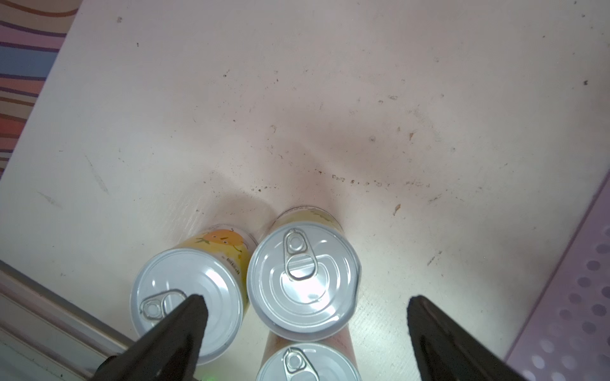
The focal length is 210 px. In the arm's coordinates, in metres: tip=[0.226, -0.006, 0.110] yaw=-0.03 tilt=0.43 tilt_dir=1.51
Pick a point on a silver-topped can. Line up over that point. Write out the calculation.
Silver-topped can: pixel (303, 269)
Spot straight below the gripper: (305, 267)
Gap right in the image ≈ -0.001 m
Gap up in the image ≈ -0.001 m
Image right, in the arm's axes = (cos(yaw), sin(yaw)) = (cos(-0.03), sin(-0.03)) = (1.000, -0.030)
Image up, in the arm's axes = (-sin(yaw), cos(yaw)) = (0.030, 1.000)
Move = gap right × image right + gap up × image up = -0.001 × (1.000, -0.030) + (-0.001) × (0.030, 1.000) = (-0.001, -0.001) m
New position = tip + move = (0.226, -0.006) + (-0.001, -0.001) = (0.225, -0.007) m
Distance to move = √((-0.001)² + (-0.001)²) = 0.001 m
Lined up to begin with (within 0.02 m)? 0.001 < 0.02, so yes
